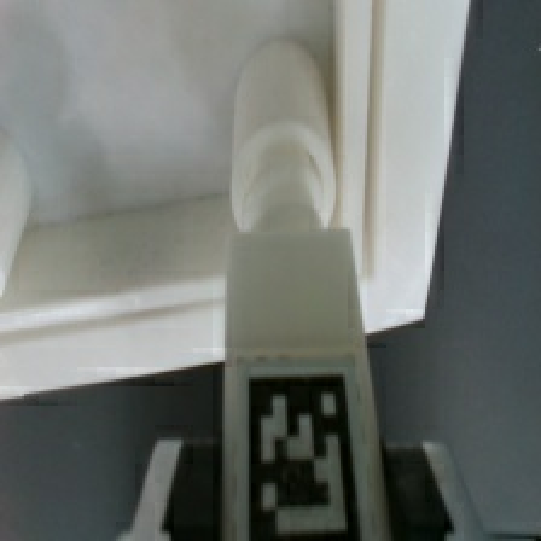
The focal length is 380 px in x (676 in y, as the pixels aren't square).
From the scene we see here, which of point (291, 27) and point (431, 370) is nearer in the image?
point (291, 27)

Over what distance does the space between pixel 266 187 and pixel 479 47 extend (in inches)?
3.50

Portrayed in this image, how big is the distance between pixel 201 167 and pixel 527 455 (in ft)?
0.85

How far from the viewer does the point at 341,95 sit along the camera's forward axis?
0.11 meters

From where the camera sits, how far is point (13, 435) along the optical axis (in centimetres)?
24.6

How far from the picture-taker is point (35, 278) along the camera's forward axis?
15.0 centimetres

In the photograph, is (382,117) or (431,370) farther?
(431,370)

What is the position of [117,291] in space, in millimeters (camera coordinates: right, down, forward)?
(-59, 5, 144)

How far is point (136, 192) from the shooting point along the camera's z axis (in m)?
0.15

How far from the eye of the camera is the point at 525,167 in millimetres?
157

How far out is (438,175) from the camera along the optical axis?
12.0 cm

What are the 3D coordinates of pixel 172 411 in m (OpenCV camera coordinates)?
(-0.062, 0.050, 0.234)

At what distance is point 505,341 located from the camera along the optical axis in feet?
0.69

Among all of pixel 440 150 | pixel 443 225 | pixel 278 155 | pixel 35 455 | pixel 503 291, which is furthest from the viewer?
pixel 35 455

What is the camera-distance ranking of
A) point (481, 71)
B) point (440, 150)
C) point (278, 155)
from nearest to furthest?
1. point (278, 155)
2. point (440, 150)
3. point (481, 71)

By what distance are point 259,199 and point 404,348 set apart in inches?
5.64

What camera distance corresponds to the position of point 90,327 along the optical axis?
15.0 centimetres

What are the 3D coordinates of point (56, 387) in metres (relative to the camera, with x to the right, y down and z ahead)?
(-0.094, 0.030, 0.166)

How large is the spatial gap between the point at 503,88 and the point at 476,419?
14.6cm

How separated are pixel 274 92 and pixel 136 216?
72mm

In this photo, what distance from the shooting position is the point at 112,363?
0.520ft

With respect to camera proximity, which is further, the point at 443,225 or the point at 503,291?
the point at 503,291

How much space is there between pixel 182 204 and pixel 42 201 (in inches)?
2.21
